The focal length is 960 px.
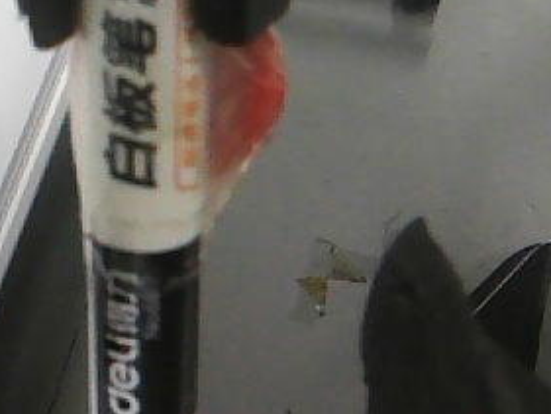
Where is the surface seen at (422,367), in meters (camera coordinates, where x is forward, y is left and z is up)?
(0.103, -0.015, -0.016)

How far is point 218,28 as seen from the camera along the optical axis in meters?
0.095

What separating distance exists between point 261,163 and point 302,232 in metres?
0.103

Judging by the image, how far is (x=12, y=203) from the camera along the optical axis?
413 mm

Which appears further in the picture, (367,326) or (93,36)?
(367,326)

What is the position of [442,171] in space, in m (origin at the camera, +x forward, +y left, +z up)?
(1.166, -0.196, 0.043)

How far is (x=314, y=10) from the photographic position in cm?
125.3

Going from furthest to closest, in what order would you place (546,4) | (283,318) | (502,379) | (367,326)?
(546,4) → (283,318) → (367,326) → (502,379)

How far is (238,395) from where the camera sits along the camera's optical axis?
1.076 metres

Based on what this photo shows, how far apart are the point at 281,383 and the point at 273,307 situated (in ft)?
0.281

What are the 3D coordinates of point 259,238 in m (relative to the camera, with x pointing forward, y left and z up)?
(1.145, 0.019, -0.037)

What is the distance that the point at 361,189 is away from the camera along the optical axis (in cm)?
116.1

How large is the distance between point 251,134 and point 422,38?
1148 mm

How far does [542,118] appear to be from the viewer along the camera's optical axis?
1187 mm

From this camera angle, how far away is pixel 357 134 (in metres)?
1.188

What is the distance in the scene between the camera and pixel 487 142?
3.863 ft

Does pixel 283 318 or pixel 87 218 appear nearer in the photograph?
pixel 87 218

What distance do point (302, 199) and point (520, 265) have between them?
0.908ft

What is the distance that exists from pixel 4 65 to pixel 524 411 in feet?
1.171

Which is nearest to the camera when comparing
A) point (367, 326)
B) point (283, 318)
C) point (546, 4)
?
point (367, 326)

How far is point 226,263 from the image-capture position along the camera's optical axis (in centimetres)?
113.5
